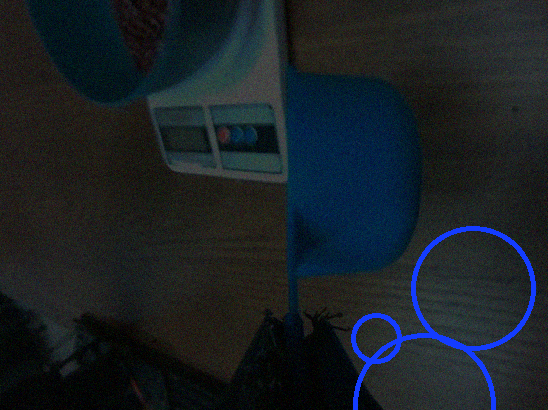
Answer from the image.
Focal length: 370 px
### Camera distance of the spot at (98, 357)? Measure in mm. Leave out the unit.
558

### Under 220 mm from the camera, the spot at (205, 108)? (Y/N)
N.

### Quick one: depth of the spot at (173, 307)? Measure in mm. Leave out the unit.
478

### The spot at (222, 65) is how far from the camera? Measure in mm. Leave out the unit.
268

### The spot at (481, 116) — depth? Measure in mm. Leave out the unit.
208

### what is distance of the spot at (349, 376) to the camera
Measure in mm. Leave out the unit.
63

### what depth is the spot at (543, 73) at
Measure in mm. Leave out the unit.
184

